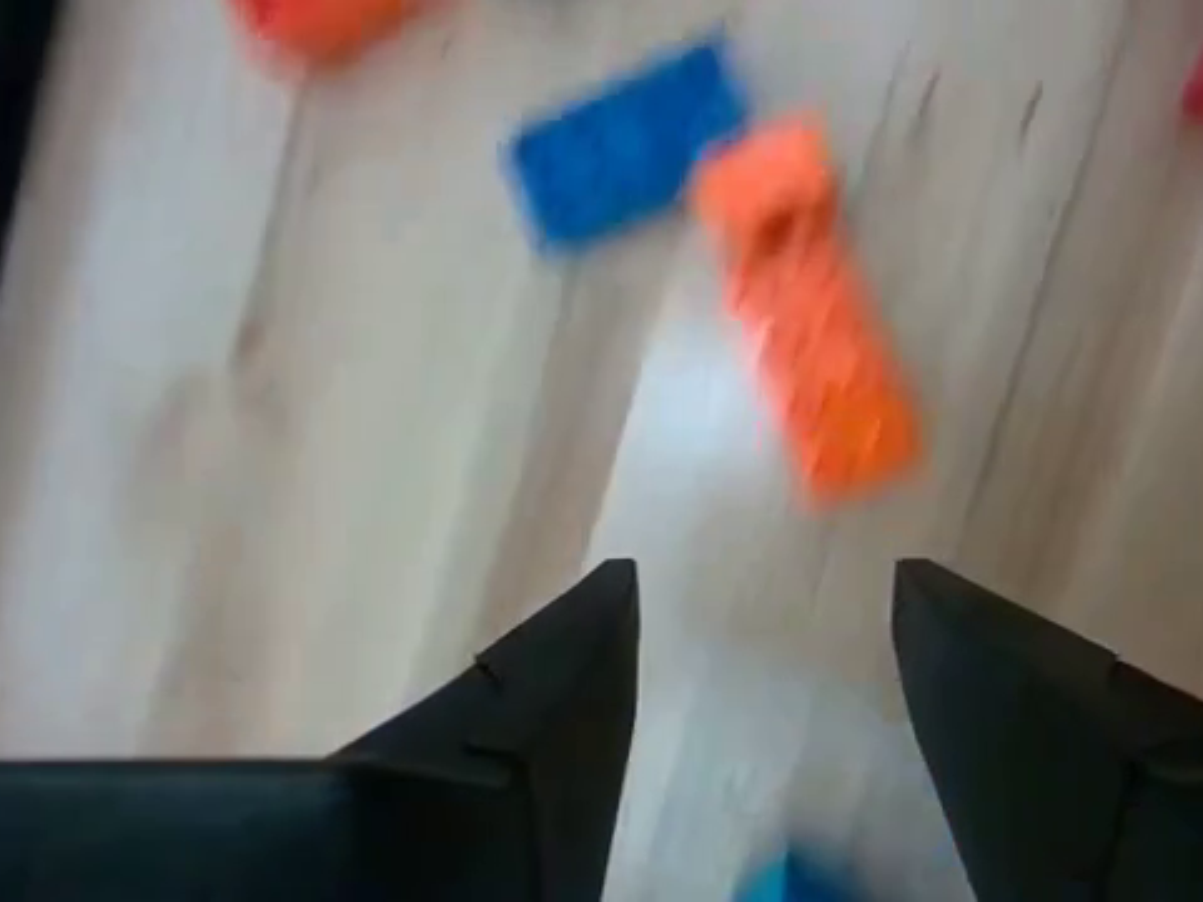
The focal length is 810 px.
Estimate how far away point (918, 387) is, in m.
0.215
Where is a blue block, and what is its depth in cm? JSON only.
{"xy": [627, 144], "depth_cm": 20.6}
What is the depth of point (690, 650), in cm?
23.0
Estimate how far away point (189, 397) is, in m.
0.256
